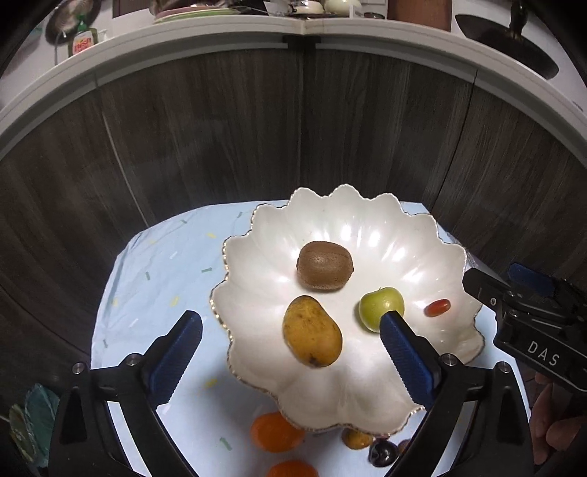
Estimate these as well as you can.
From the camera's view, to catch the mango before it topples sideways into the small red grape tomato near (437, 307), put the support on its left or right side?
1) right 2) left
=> 1
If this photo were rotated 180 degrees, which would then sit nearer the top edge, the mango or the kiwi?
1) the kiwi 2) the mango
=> 2
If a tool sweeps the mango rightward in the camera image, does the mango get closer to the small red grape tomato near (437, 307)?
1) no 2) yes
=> 2
